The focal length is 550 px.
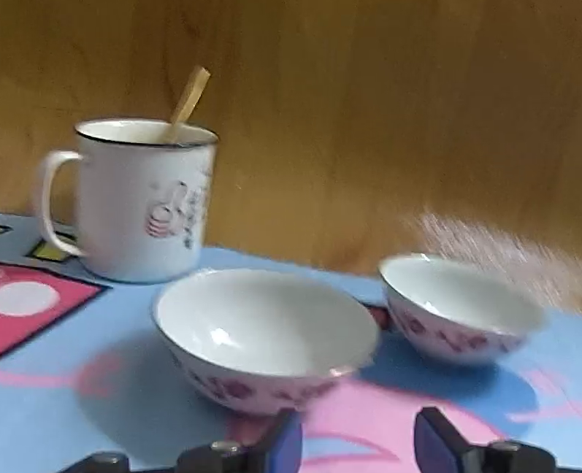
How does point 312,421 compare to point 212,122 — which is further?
point 212,122

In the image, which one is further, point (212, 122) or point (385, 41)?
point (212, 122)

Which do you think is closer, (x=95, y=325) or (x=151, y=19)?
(x=95, y=325)

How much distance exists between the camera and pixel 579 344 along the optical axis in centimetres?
30.8

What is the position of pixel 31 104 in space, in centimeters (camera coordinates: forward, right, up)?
(42.3, -22.5, 11.6)

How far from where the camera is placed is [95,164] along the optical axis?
291 mm

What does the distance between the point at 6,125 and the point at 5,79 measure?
43mm

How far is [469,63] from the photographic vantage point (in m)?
0.37

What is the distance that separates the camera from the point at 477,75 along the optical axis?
0.37 metres

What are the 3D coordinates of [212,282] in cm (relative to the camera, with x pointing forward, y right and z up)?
(24.1, -3.5, -2.0)

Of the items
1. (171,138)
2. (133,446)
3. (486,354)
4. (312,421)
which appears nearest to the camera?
(133,446)

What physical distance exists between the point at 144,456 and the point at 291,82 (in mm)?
294

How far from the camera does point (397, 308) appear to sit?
0.26 m

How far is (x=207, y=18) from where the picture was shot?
390mm

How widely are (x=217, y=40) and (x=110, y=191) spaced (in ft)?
0.54

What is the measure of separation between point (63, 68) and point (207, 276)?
284 millimetres

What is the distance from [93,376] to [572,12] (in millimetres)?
389

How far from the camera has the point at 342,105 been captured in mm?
397

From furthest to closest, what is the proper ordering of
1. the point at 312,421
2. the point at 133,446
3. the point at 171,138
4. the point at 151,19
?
1. the point at 151,19
2. the point at 171,138
3. the point at 312,421
4. the point at 133,446

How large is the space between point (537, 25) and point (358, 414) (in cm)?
30.9

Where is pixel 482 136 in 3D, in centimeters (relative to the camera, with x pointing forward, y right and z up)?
(38.8, 14.1, 7.8)

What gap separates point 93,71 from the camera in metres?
0.41

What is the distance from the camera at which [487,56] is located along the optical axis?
36.8 centimetres
